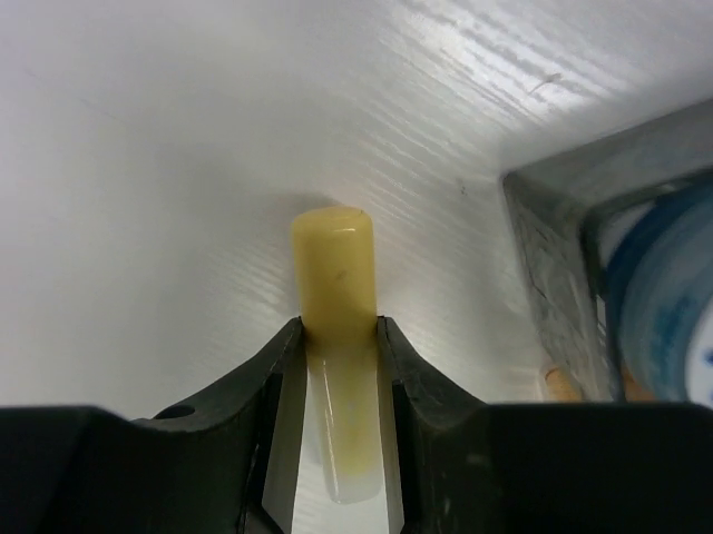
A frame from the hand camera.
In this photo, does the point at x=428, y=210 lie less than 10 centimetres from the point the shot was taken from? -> no
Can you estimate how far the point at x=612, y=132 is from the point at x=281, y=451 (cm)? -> 13.6 centimetres
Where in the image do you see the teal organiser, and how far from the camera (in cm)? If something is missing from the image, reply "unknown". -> unknown
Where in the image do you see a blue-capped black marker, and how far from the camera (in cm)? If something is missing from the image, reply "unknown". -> unknown
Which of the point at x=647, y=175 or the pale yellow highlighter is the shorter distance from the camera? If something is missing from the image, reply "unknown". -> the point at x=647, y=175
